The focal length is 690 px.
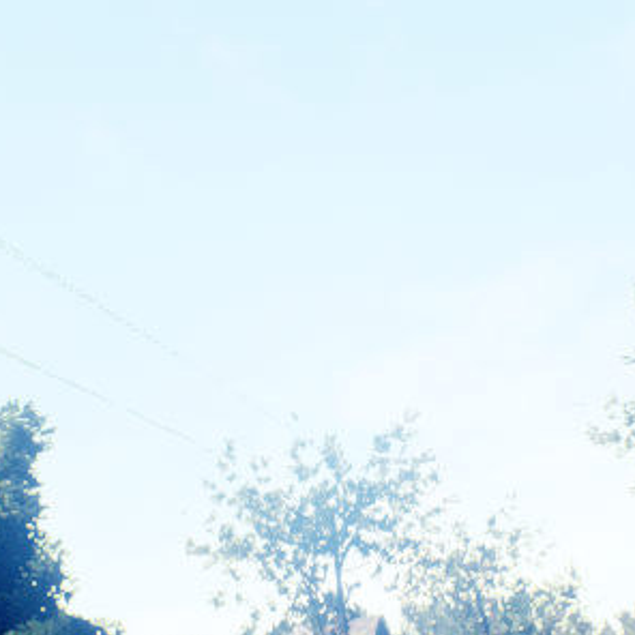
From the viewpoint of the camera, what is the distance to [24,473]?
49411mm

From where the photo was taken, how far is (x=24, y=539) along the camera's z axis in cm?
4448

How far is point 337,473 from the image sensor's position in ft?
134

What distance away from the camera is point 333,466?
131 feet

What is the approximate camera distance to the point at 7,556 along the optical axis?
4602 cm

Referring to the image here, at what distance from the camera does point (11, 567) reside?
1787 inches
